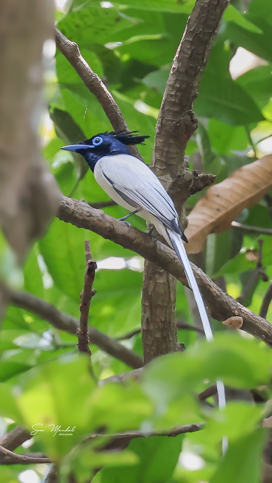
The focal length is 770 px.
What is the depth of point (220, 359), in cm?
41.4
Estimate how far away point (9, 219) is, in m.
0.397
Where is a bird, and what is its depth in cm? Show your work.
Position in the image: (141, 198)
Edges: (102, 133), (223, 406)
Span in pixels = √((223 − 102)² + (406 − 133)²) = 299 px
Physical span ≈ 33.0 cm
Distance from the camera = focal length × physical span / span in pixels = 770 × 33.0 / 299 = 85.0 cm
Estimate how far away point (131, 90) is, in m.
0.993
